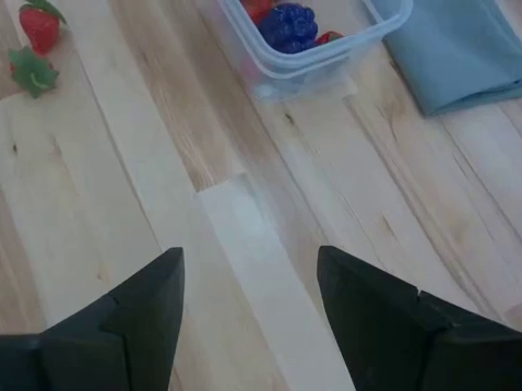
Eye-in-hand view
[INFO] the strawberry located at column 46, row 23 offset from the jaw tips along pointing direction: 9.2 inches.
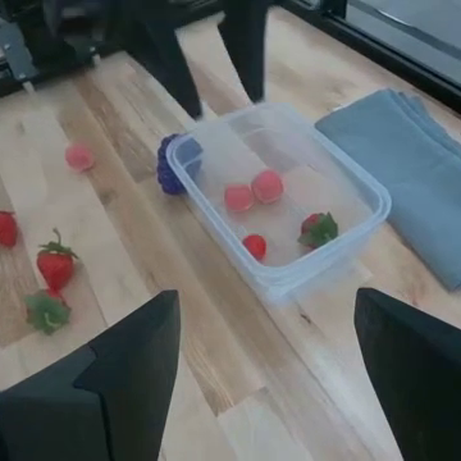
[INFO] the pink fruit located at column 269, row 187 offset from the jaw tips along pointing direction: 12.0 inches.
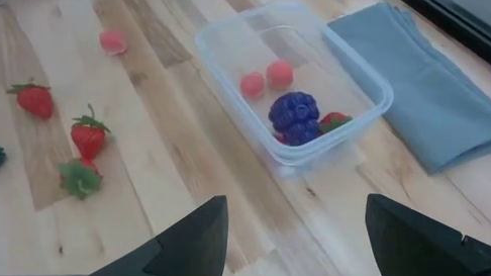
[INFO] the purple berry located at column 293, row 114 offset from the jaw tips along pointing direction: 8.2 inches.
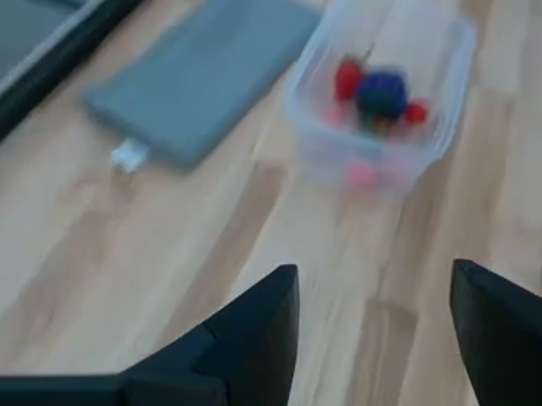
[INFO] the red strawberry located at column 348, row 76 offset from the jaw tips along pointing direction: 13.7 inches.
